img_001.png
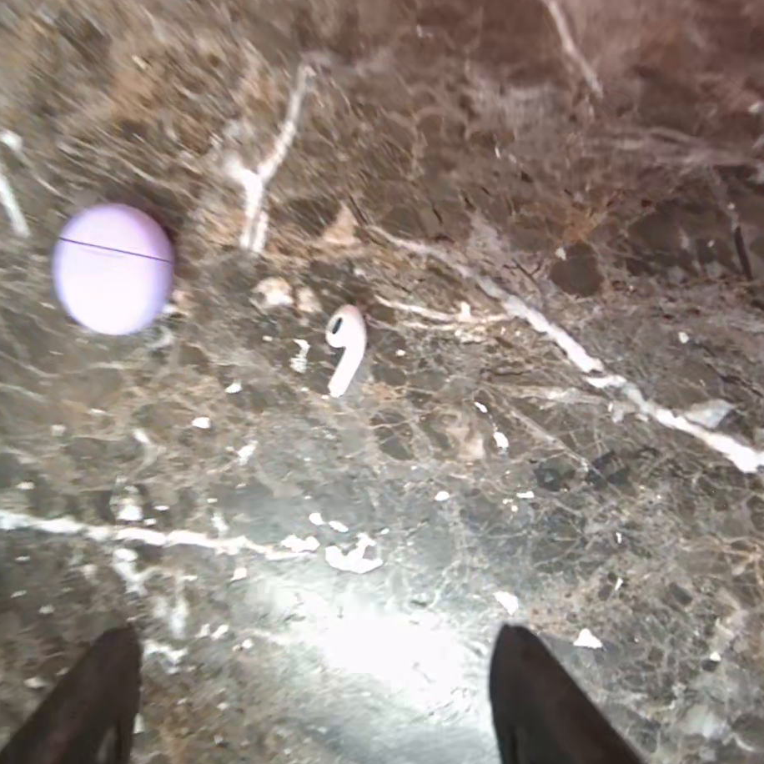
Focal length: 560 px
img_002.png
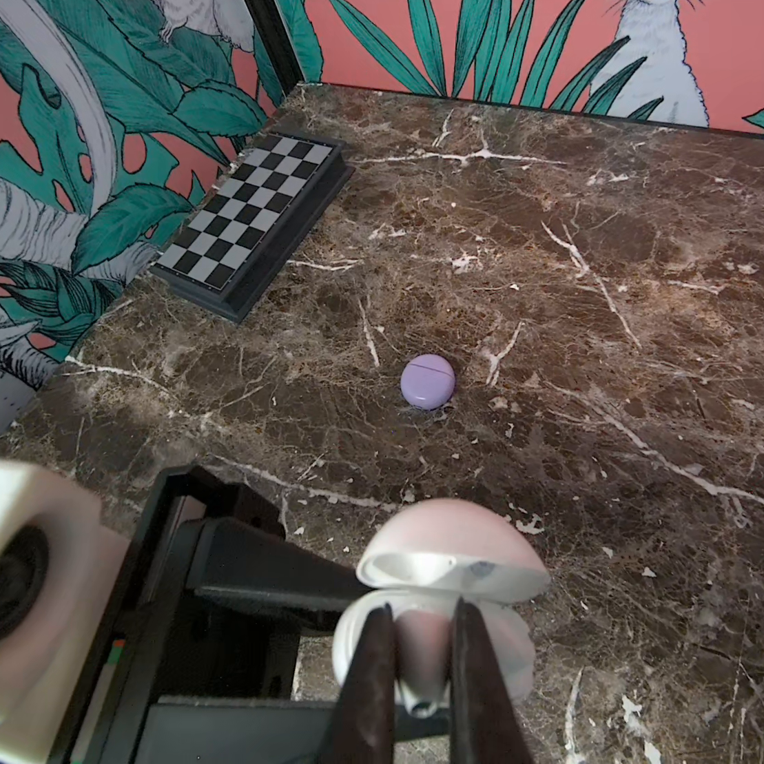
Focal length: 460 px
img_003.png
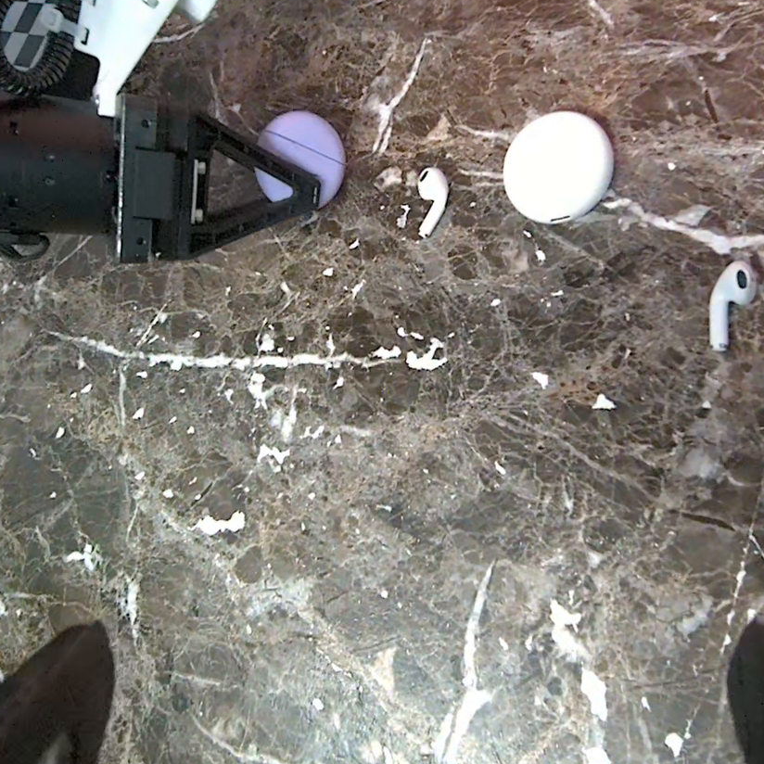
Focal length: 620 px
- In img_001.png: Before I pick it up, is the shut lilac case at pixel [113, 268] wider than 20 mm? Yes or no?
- yes
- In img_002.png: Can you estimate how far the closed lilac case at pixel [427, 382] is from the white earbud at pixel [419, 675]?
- 324 mm
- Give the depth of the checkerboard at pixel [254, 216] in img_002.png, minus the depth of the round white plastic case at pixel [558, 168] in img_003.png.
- 268 mm
